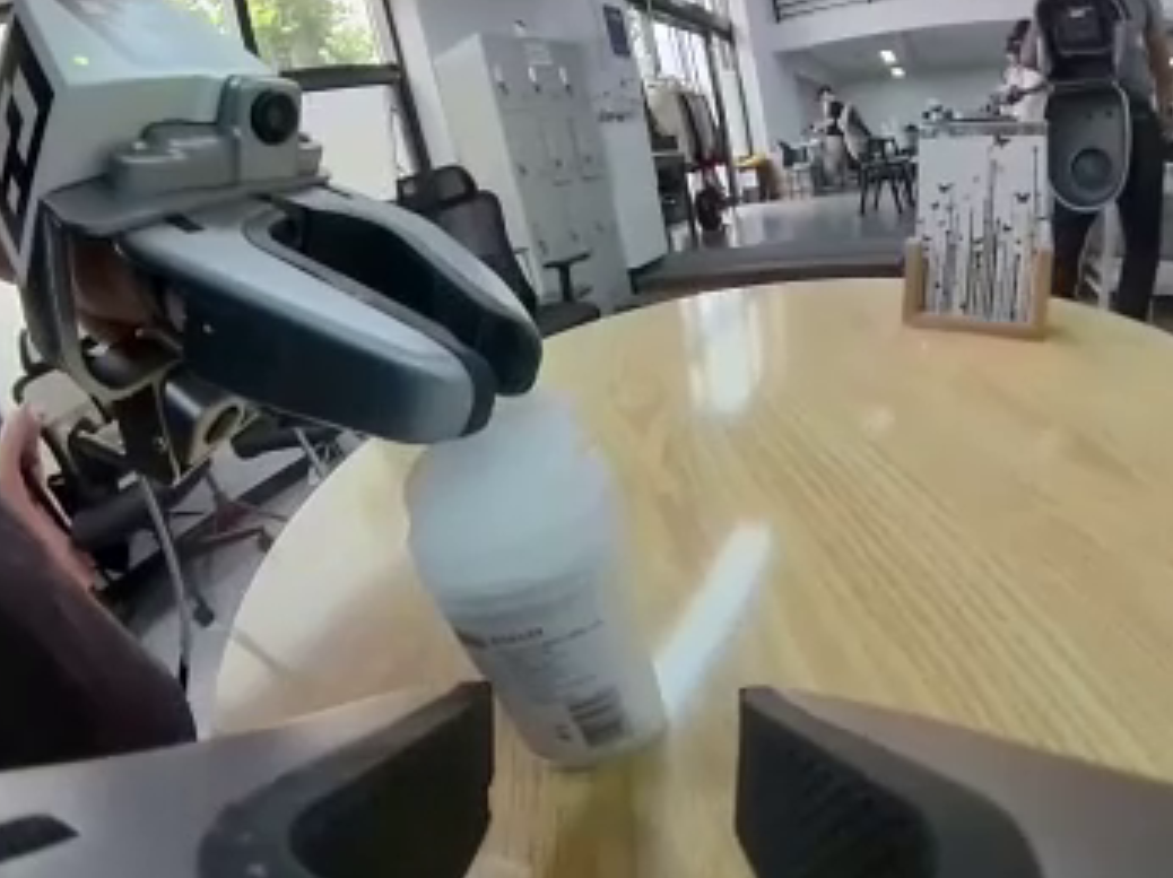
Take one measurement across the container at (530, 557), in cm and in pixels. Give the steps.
Real size ≈ 3.8 cm
Edge pixels: (447, 617), (620, 559)
Apparent size = √((620 − 447)² + (617 − 559)²) = 182 px
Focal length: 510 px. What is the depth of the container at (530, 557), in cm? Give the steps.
Depth = focal length × real size ÷ apparent size = 510 × 3.8 ÷ 182 = 10.6 cm
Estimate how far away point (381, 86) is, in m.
2.666
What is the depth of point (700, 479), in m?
0.246
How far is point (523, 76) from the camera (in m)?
2.572
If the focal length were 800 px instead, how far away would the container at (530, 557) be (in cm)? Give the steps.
Depth = focal length × real size ÷ apparent size = 800 × 3.8 ÷ 182 = 16.7 cm
